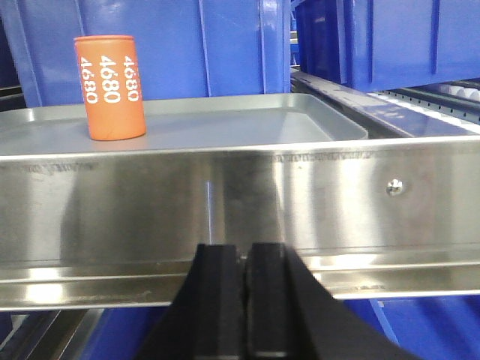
To crop away whatever lies beyond the silver bolt @ (395, 187), on the side opposite the orange capacitor @ (107, 56), which edge of the image would you trim, left or right?
right

Moving the orange capacitor @ (107, 56) only sideways to close the gap with the silver bolt @ (395, 187), does it go right or left?
right

Is the claim 'the orange capacitor @ (107, 56) is nearer the camera than the silver bolt @ (395, 187)' true?
no

Which of the orange capacitor @ (107, 56) or the silver bolt @ (395, 187) would a ball rolled straight from the camera at constant speed hit first, if aimed at each in turn?
the silver bolt

